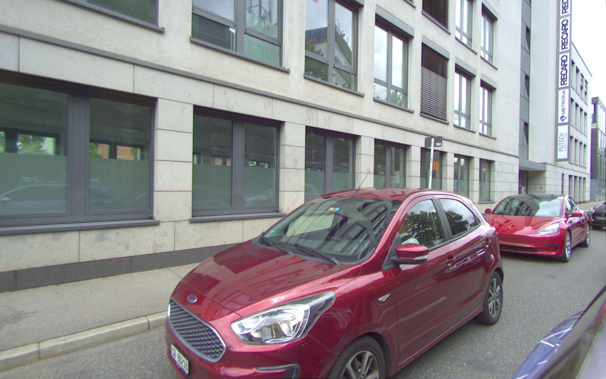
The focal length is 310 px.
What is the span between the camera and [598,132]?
135 feet

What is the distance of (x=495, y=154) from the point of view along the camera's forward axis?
50.7 ft

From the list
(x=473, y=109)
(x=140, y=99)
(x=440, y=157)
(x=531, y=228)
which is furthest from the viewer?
(x=473, y=109)

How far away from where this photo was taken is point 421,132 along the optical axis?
1085cm

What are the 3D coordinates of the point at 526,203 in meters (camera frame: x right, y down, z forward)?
(6.37, 0.48, 8.78)

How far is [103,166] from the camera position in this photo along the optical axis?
4.93 m

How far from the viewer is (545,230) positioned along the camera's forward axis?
6647 millimetres

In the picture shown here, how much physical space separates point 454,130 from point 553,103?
17.3 metres

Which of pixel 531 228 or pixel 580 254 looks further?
pixel 580 254

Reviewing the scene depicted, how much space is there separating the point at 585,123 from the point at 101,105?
4389 cm

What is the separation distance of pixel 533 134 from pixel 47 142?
93.9 ft

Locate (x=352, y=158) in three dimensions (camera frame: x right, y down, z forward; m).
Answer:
(1.53, -0.76, 9.00)

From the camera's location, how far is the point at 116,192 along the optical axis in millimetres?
5038

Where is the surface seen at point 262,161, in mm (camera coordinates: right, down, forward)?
(-791, -508, 6844)

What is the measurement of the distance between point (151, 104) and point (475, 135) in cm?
1349

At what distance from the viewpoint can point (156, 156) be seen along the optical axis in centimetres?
532

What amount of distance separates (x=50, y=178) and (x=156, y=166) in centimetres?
143

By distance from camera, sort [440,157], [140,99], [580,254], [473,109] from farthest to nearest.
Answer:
1. [473,109]
2. [440,157]
3. [580,254]
4. [140,99]

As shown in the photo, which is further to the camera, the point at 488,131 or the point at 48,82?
the point at 488,131

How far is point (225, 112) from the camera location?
6232 millimetres

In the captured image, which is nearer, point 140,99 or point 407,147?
point 140,99

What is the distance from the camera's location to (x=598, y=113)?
138 feet

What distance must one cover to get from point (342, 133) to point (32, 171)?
6494 mm
